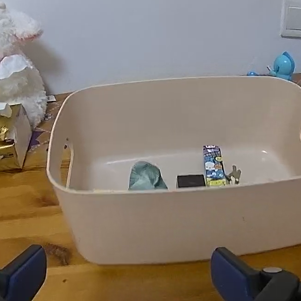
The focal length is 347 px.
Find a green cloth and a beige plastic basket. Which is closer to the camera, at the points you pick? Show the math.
Green cloth: at (146, 176), depth ≈ 37.4 cm
Beige plastic basket: at (194, 228), depth ≈ 29.9 cm
Depths: 29.9 < 37.4
Answer: beige plastic basket
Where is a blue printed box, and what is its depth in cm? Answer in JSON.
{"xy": [214, 159], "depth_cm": 43.9}
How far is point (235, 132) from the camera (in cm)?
46.6
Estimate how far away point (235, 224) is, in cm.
29.8
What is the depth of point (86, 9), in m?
0.59
